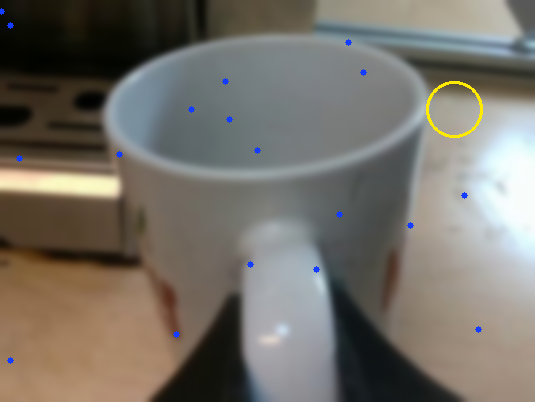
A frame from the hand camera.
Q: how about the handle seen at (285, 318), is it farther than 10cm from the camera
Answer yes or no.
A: no
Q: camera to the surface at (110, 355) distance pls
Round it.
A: roughly 25cm
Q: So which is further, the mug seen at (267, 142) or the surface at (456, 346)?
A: the surface at (456, 346)
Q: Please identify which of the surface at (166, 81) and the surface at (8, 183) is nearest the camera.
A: the surface at (166, 81)
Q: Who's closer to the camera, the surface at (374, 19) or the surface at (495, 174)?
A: the surface at (495, 174)
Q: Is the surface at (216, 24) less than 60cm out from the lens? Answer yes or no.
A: yes
